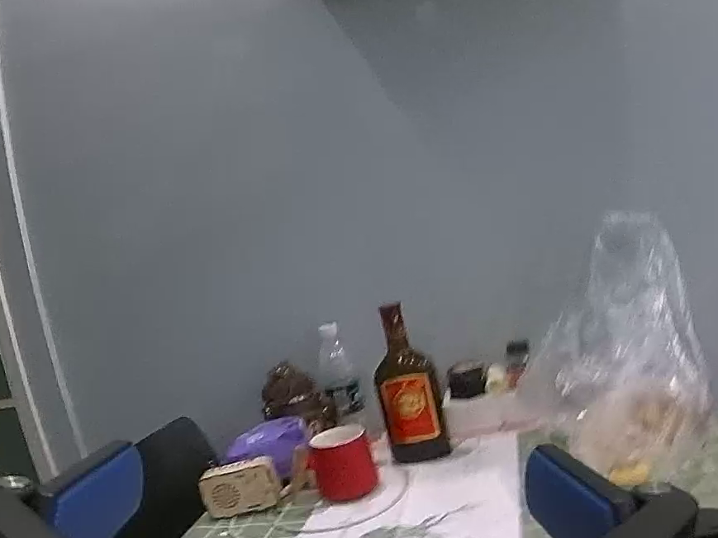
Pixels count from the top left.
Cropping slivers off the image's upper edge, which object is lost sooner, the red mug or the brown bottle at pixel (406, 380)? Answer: the brown bottle
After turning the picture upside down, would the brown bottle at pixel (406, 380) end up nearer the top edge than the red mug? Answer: no
